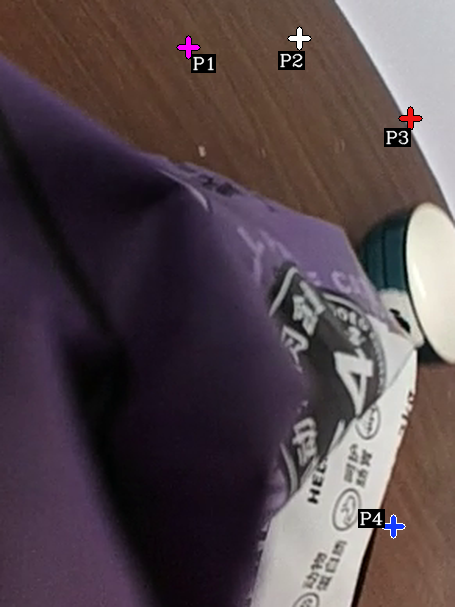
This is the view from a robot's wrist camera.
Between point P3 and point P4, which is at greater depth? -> point P3
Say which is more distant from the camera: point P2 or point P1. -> point P2
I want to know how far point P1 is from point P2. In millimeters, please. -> 126
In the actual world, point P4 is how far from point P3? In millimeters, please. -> 410
